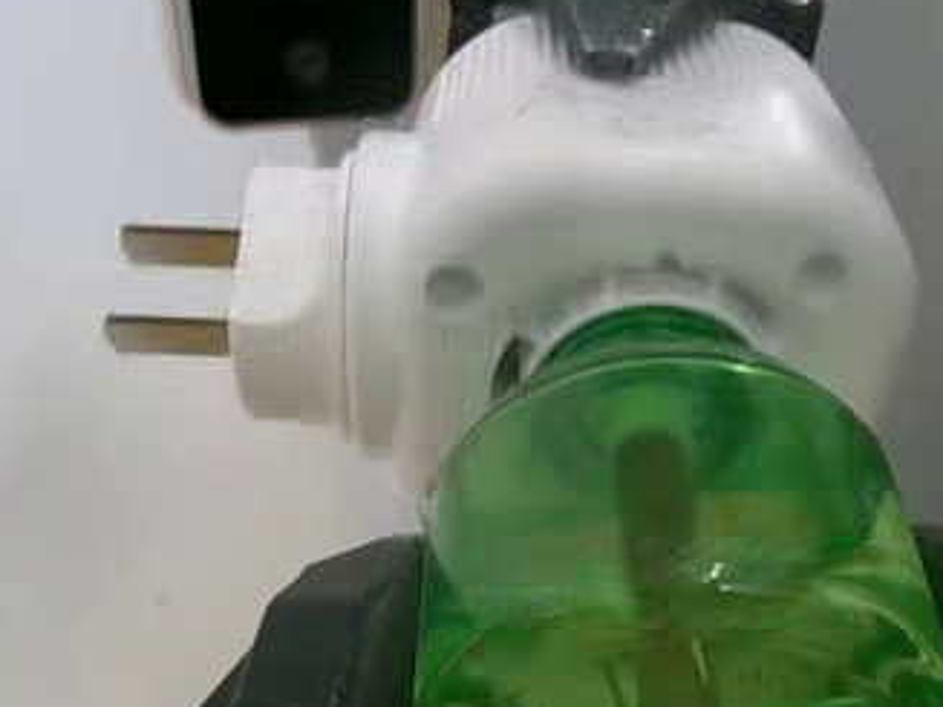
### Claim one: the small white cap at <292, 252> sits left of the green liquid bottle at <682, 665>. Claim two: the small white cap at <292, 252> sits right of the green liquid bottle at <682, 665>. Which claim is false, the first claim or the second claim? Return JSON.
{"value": "the second claim"}

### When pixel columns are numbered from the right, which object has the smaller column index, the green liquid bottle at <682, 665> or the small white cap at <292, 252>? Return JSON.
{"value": "the green liquid bottle"}

